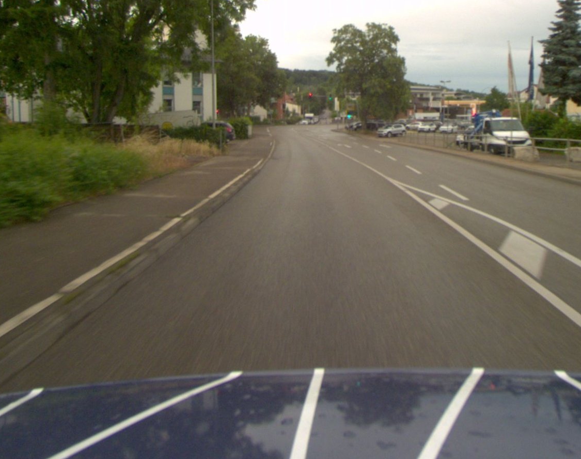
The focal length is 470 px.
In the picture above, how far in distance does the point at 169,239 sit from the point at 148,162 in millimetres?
7766

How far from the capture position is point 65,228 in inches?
299

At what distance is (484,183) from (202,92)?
38469 mm

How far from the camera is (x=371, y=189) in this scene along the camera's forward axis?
11947mm

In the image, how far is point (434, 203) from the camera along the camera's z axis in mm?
9546

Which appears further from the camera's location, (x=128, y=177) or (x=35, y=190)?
(x=128, y=177)

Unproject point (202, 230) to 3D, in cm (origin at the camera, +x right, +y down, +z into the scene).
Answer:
(-144, -3, 818)

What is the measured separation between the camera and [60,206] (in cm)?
869

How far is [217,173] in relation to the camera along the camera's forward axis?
15.8 meters

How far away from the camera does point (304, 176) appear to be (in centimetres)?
1561

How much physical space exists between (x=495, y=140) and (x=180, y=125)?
17.1 m

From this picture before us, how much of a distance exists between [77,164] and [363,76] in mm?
58287

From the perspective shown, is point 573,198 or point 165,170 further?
point 165,170

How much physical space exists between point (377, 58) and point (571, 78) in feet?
122

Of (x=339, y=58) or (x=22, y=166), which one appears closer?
(x=22, y=166)

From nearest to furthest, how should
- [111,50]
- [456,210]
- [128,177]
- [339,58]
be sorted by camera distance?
1. [456,210]
2. [128,177]
3. [111,50]
4. [339,58]

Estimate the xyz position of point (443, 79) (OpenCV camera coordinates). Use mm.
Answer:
(24237, -23232, 69510)

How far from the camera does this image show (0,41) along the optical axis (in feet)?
53.4

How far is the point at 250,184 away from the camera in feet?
45.2

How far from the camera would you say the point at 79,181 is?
9.36 metres

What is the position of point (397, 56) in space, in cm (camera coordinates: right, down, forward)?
(1472, -2326, 5970)

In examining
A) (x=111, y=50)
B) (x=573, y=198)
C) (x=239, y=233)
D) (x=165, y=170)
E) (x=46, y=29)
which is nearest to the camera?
(x=239, y=233)

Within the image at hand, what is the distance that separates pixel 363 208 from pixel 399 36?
59.7 metres
